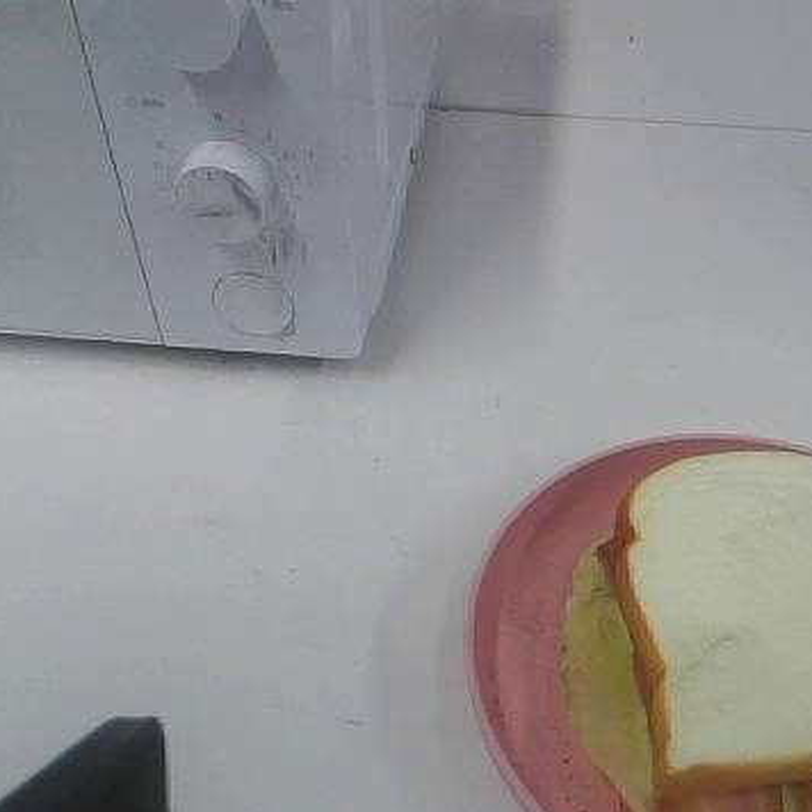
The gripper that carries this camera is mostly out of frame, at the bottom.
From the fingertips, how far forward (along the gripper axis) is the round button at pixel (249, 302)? 40.3 centimetres.
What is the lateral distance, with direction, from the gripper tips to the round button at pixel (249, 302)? 10.1 centimetres left.
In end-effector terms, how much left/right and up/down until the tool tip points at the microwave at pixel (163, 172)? 12.6 centimetres left, 3.3 centimetres up.
